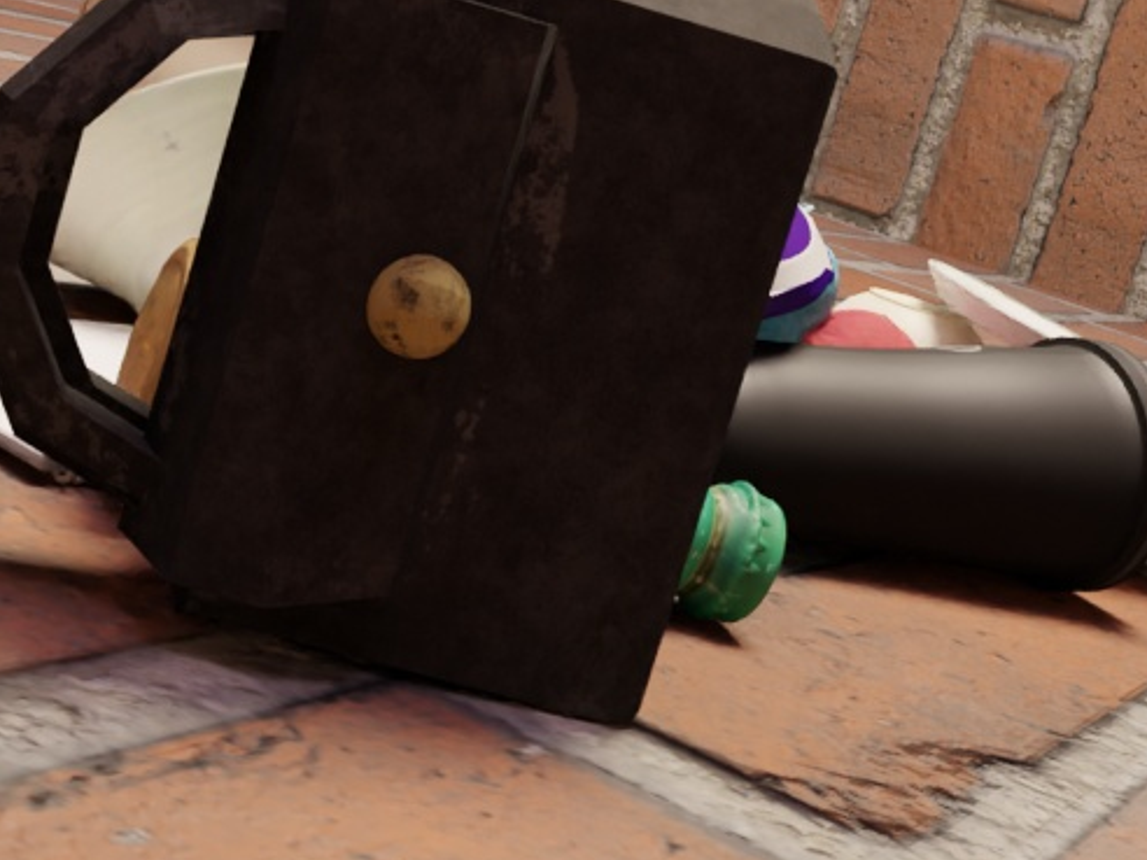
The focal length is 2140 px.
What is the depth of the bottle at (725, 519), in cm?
65.3
